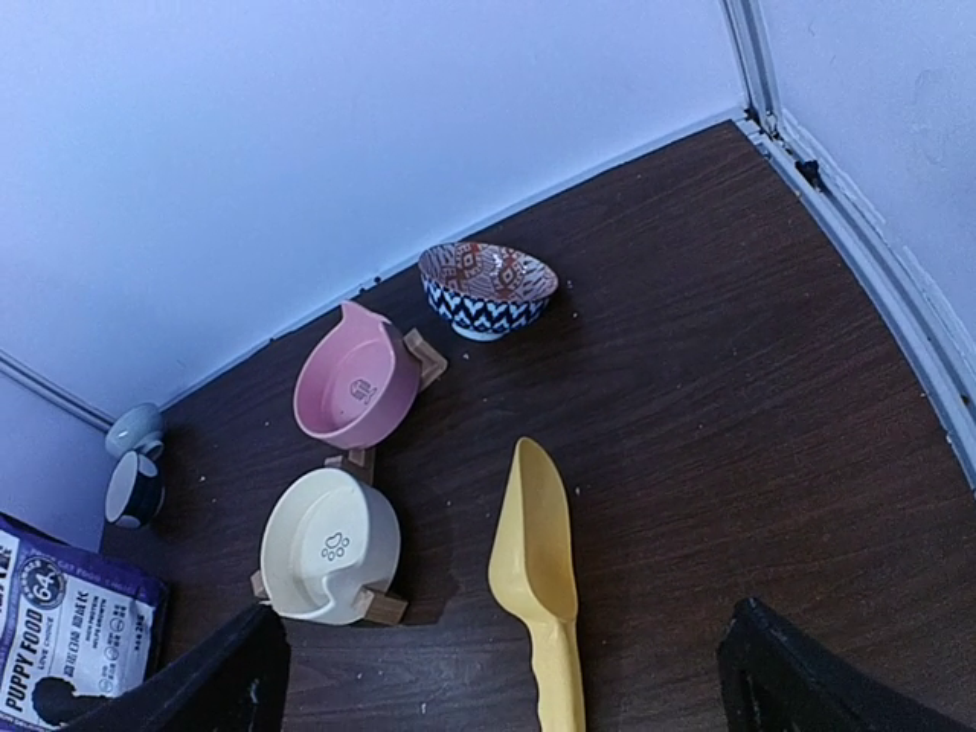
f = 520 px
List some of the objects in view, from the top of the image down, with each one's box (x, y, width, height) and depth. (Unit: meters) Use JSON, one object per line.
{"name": "patterned ceramic bowl", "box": [418, 241, 140, 101], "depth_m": 0.481}
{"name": "pink pet bowl", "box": [293, 302, 128, 148], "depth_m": 0.482}
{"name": "wooden block", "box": [404, 329, 44, 61], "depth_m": 0.459}
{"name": "yellow scoop", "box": [490, 438, 96, 294], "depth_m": 0.278}
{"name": "white pet bowl", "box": [261, 468, 140, 157], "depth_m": 0.402}
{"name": "wooden block", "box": [355, 587, 54, 38], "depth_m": 0.340}

